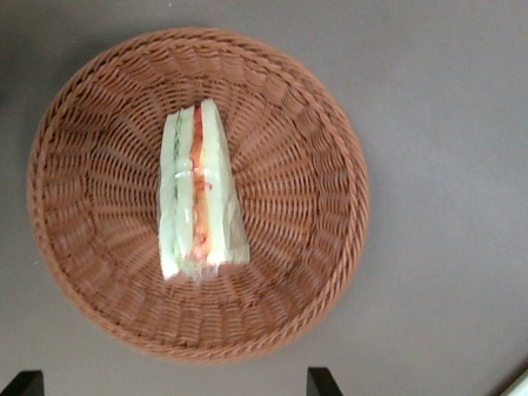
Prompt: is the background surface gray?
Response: Yes, it's gray.

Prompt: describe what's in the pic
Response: A wrapped sandwich with white bread and red and green filling sits in a round brown wicker basket on a gray surface, with dark gripper tips at the bottom edge.

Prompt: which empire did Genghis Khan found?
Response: Genghis Khan founded the Mongol Empire.

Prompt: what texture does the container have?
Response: It has a woven texture with strands radiating out from the center.

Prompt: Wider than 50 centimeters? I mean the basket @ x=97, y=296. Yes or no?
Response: No

